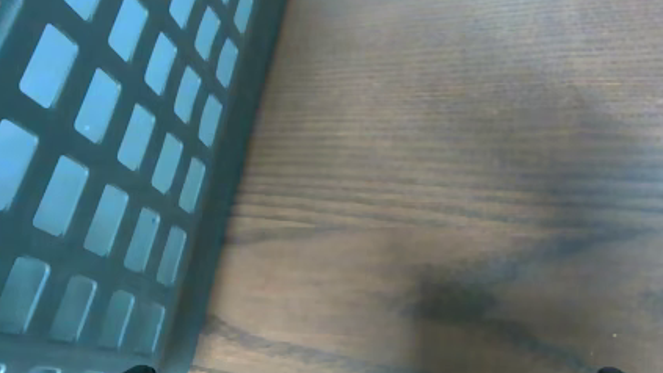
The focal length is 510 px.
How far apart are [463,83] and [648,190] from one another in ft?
0.349

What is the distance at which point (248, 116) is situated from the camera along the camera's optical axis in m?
0.300

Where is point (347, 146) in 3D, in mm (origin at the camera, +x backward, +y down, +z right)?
(-281, -22, 9)

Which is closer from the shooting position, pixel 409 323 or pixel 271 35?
pixel 409 323

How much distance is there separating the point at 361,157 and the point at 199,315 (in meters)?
0.118

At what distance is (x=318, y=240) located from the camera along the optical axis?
0.863 ft

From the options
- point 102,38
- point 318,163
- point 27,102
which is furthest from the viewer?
point 318,163

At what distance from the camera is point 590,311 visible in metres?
0.205

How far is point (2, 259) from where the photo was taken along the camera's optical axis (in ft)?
0.490

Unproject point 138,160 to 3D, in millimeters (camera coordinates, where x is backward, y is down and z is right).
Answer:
(-205, -10, -75)

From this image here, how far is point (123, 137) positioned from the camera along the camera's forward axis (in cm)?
19.5

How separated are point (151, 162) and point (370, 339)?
0.123 m

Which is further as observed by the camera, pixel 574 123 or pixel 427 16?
pixel 427 16

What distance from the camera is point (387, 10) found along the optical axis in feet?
1.032

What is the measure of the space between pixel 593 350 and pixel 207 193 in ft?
0.630

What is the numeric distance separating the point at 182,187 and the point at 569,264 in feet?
0.574

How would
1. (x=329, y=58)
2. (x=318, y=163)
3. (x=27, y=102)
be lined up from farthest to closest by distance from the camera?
(x=329, y=58), (x=318, y=163), (x=27, y=102)

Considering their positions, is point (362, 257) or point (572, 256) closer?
point (572, 256)

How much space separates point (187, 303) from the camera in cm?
25.5

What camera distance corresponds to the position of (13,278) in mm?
153

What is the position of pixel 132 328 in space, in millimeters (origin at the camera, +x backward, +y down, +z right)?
(-204, 57, -79)

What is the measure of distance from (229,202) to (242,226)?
1.5 centimetres

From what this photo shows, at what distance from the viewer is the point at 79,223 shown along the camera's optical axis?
17.5 centimetres
